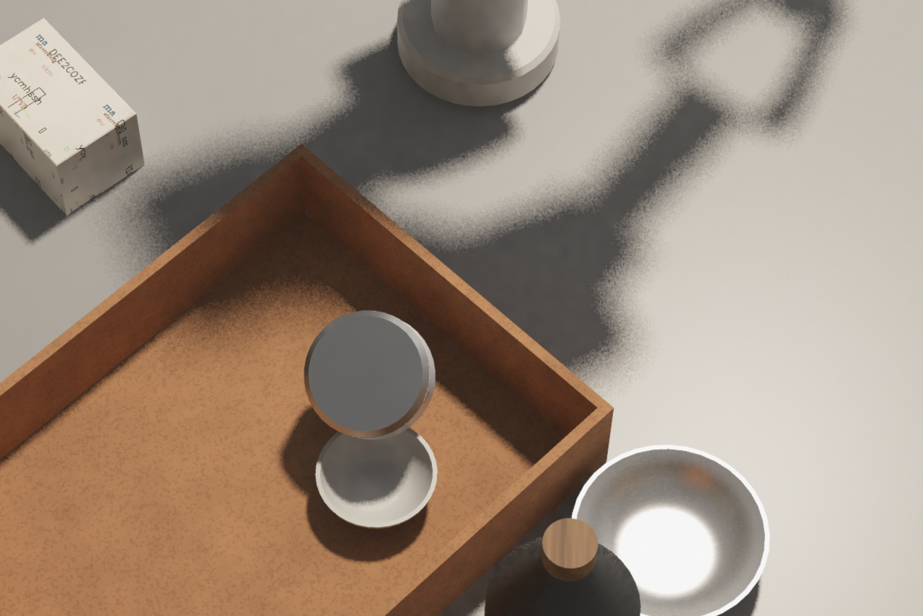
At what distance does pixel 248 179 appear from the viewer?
1.86 meters

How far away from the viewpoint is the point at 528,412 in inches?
69.29

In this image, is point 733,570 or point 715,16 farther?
point 715,16

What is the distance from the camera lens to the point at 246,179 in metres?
1.86

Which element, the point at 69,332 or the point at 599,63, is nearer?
the point at 69,332

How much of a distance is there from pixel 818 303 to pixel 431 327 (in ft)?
0.91

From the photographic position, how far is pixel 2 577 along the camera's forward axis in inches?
66.47

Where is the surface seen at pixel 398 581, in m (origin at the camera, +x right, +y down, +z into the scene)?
(-0.042, 0.182, 1.691)

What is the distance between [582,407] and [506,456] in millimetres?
75

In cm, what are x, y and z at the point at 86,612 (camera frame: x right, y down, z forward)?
(-24.8, 20.1, 167.6)

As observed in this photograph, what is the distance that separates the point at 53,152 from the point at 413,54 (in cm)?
27.9

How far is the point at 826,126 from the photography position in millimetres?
1894

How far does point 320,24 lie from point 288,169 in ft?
0.65

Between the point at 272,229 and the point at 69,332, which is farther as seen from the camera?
the point at 272,229

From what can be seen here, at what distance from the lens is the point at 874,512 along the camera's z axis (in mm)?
1727

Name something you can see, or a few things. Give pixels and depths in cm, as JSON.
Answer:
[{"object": "can", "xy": [369, 375], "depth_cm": 168.7}]

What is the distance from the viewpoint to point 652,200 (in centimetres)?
185.7

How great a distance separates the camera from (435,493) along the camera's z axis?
1.73 meters
